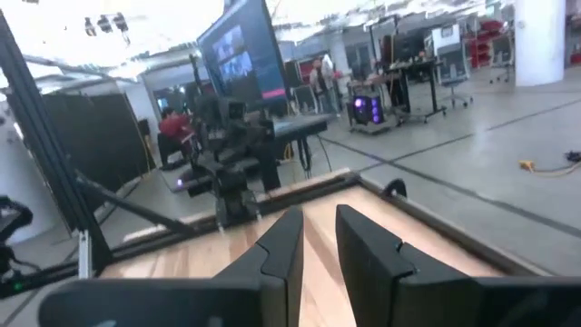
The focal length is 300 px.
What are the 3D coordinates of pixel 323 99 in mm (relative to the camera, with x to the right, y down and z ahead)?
(578, -1179, 5295)

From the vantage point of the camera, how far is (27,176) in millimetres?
3537

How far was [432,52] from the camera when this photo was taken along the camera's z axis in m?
4.59

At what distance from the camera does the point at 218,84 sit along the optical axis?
147.6cm

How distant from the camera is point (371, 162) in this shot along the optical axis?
3.53 metres

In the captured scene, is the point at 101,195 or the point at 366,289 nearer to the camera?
the point at 366,289

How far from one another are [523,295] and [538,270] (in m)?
0.51

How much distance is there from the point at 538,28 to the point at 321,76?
343.3 cm

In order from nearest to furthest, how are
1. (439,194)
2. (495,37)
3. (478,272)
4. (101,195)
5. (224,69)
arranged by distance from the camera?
(478,272) → (101,195) → (224,69) → (439,194) → (495,37)

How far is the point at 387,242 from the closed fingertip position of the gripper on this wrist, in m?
0.04

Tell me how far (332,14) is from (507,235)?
4430mm

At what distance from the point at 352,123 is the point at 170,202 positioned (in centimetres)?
325.1

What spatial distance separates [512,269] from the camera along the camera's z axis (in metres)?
0.42

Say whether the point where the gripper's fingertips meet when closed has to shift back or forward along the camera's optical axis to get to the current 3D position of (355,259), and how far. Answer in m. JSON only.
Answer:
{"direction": "back", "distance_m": 0.028}

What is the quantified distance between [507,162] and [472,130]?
121.3 cm

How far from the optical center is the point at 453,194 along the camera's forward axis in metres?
2.41

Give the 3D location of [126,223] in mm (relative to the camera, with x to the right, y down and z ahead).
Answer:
(-1877, 669, 3330)

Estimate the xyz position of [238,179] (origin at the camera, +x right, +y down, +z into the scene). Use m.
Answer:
(-0.144, 0.039, 0.801)

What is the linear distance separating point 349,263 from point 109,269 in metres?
0.84

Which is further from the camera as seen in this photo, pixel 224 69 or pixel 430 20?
pixel 430 20

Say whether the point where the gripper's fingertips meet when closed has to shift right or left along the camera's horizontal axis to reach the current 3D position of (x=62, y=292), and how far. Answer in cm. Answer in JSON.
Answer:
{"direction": "left", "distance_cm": 3.8}

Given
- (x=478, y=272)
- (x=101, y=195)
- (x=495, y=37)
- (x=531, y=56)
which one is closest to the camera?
(x=478, y=272)

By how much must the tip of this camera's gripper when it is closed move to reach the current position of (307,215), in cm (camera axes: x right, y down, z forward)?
(3.1, 11.3, 65.7)

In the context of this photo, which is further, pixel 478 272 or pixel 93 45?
pixel 93 45

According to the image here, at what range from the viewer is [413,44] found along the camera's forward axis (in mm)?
4461

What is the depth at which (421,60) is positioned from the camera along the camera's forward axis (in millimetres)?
4534

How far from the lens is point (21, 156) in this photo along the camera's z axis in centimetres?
351.1
